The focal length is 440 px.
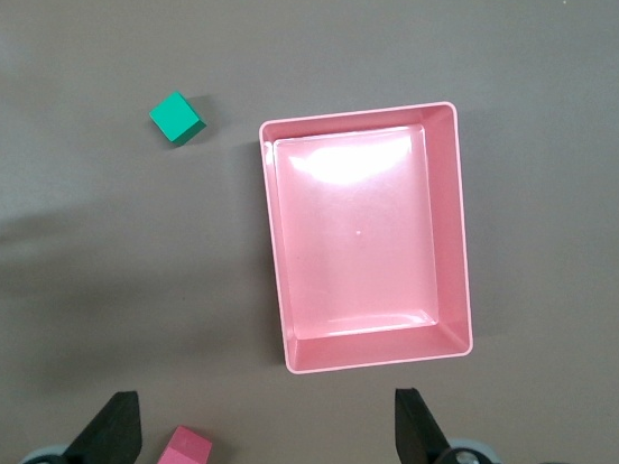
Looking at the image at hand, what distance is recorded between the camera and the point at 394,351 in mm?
587

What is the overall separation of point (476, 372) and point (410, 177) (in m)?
0.315

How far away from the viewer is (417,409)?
13.0cm

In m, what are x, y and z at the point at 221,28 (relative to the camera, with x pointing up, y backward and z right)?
(0.286, -0.606, -0.124)

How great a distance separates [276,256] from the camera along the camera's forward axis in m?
0.558

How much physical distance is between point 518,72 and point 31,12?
69.2cm

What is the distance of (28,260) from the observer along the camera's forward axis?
2.073 feet

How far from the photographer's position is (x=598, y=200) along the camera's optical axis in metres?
0.644

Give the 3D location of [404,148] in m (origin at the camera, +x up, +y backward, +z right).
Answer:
(0.119, -0.627, 0.135)

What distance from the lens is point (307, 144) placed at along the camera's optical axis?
0.623m

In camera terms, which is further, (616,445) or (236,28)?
(616,445)

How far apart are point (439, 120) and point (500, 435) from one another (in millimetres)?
493

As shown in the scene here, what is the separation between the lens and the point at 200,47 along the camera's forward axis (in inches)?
23.94

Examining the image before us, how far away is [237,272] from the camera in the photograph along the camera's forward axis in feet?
2.105

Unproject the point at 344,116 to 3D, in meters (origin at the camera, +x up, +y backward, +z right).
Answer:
(0.143, -0.538, 0.043)

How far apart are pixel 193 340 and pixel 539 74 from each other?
63.5 cm

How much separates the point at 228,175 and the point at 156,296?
21.1 cm

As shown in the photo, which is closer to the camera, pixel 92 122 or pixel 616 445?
pixel 92 122

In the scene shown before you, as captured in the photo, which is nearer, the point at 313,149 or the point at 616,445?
the point at 313,149

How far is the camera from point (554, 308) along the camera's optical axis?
659 mm

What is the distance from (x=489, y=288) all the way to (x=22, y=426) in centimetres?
75.2
